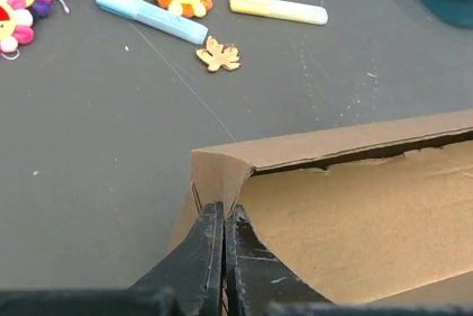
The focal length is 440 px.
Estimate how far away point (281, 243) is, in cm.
16.8
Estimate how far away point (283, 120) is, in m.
0.435
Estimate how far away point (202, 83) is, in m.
0.434
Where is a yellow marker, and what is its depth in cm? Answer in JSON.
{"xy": [243, 1], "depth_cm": 49.4}
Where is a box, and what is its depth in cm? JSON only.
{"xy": [447, 208], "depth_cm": 19.9}
